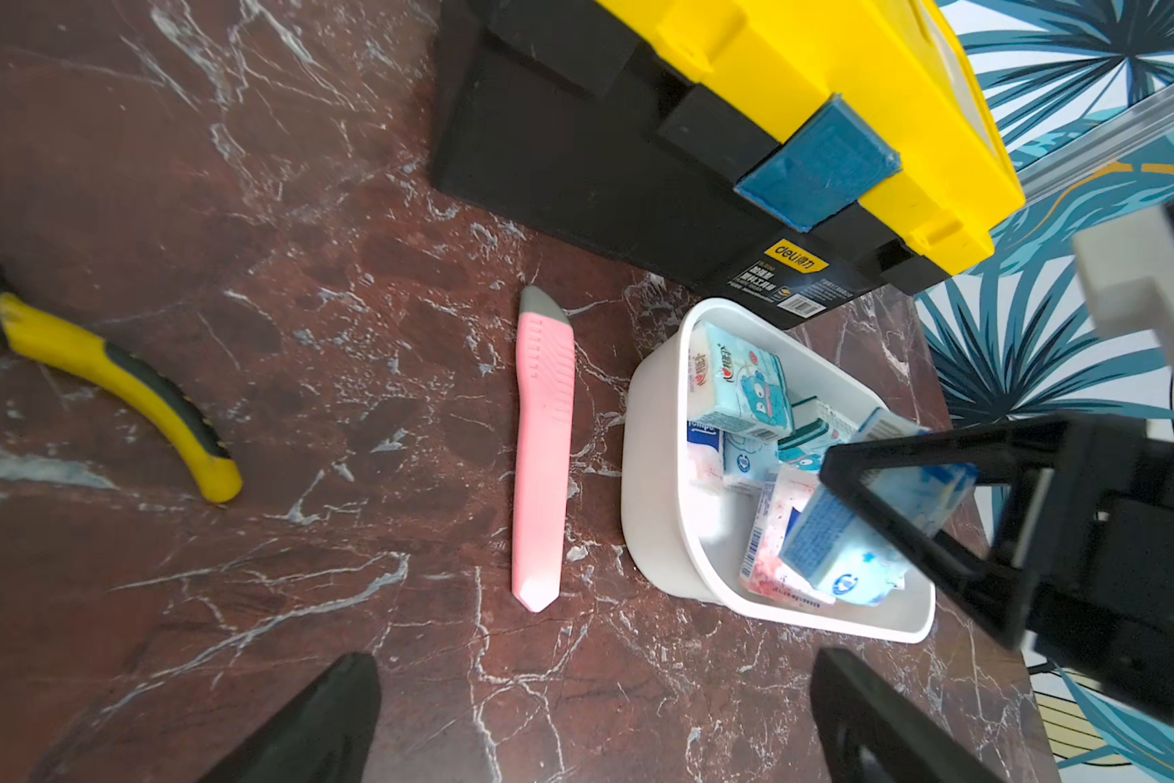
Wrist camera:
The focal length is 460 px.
**What size is the long pink utility knife along its longest edge in cm? Return JSON.**
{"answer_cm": 15.5}

**Roughly how far is the long pink utility knife at (539, 455) from the light-blue tissue pack at (857, 547) in the actual scene in cm? Return JSON.**
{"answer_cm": 15.6}

**Would you mind estimating how wide the long pink utility knife is in cm? Return JSON.**
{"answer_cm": 2.8}

